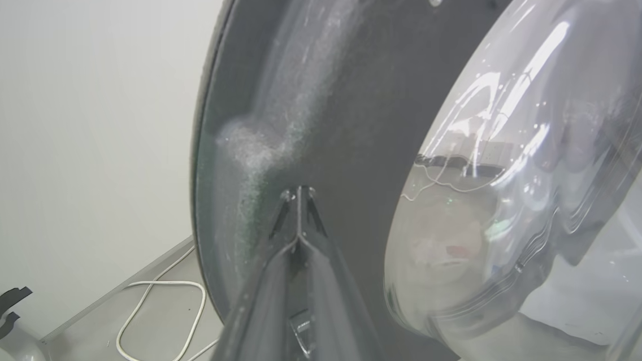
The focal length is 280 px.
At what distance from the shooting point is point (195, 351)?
0.626 m

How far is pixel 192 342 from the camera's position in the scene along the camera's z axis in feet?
2.118

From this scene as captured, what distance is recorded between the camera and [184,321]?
689 mm

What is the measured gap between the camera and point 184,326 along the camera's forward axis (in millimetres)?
681
